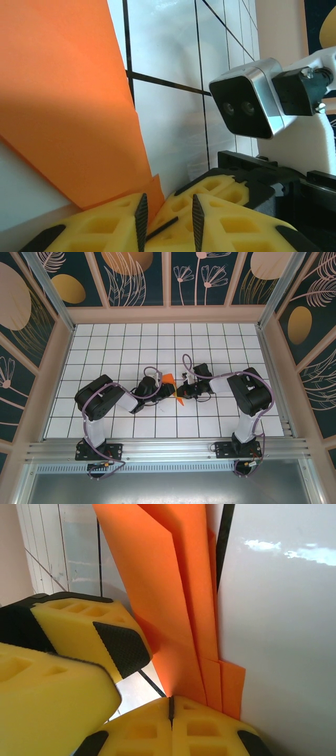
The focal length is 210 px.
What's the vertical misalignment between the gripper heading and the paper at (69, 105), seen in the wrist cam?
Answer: Up: 4.3 centimetres
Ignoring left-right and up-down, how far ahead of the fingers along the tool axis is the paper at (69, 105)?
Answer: 0.9 centimetres
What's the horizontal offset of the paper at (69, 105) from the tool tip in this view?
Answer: Left: 4.1 centimetres
